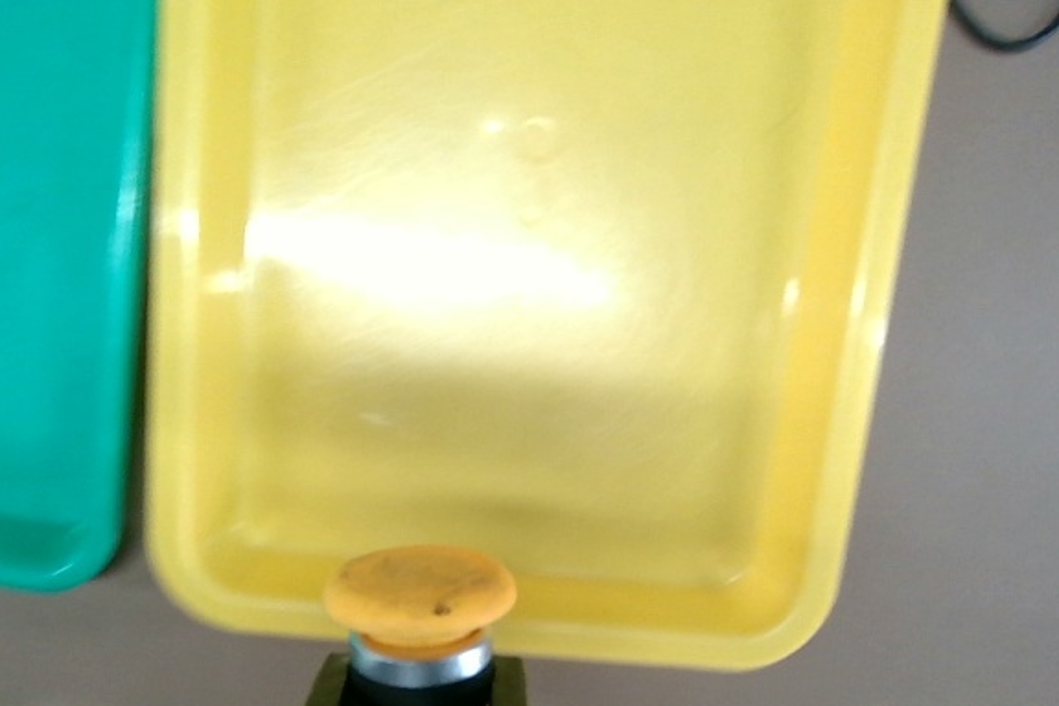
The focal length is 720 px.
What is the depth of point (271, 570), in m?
0.288
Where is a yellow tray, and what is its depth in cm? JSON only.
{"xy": [525, 273], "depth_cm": 28.0}
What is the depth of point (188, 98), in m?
0.243
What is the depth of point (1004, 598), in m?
0.308
